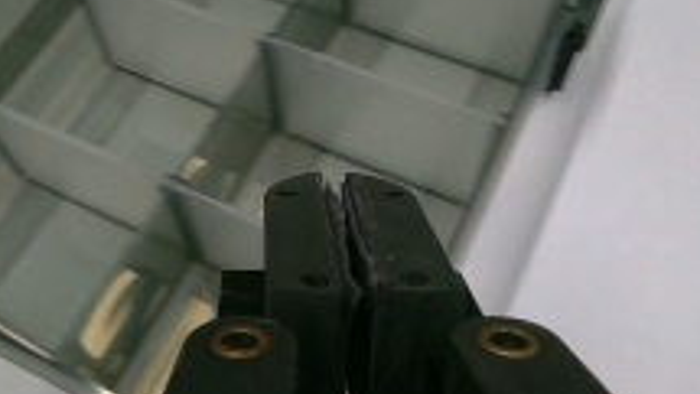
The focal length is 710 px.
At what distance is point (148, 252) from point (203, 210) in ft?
0.08

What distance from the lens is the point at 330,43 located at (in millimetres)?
231

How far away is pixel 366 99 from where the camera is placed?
18.7 cm

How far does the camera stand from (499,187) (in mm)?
211

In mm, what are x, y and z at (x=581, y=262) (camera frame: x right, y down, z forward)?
(63, 18, 200)

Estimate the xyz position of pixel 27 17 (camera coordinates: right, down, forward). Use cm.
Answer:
(-8.8, -4.9, 18.8)

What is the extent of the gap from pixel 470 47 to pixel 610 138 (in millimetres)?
50

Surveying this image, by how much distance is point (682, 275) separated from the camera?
0.20 meters

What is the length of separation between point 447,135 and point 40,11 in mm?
117

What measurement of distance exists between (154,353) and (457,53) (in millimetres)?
129

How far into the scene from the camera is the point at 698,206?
209mm

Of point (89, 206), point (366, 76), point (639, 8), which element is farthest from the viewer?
point (639, 8)

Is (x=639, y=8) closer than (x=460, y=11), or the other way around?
(x=460, y=11)

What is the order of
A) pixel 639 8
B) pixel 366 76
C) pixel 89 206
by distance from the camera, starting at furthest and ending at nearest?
pixel 639 8
pixel 89 206
pixel 366 76

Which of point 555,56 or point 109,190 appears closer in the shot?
point 109,190

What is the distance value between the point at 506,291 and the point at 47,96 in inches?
6.03

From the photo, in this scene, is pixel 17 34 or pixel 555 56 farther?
pixel 555 56

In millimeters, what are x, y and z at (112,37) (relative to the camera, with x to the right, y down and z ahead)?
(-74, -49, 216)

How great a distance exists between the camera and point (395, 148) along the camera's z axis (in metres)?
0.20

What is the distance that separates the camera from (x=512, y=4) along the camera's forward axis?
20.4cm

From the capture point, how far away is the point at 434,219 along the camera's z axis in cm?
20.4

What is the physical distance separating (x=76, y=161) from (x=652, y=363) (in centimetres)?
15.7

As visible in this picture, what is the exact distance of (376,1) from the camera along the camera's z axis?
0.23m
